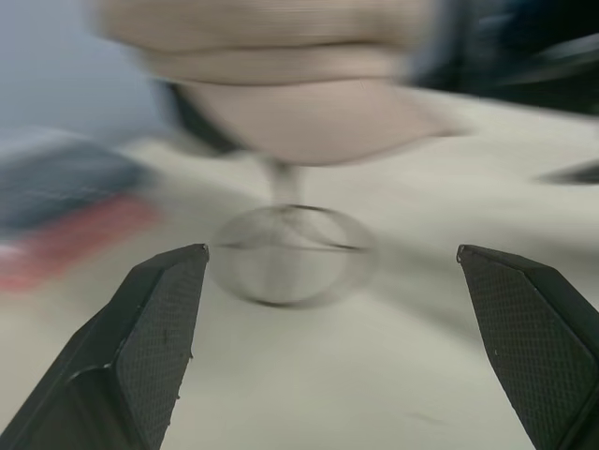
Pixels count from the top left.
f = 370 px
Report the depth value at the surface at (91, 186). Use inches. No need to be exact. 16 inches
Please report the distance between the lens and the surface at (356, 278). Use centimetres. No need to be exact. 34 centimetres
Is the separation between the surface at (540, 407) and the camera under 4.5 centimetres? no
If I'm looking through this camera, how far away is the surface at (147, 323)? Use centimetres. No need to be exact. 6 centimetres
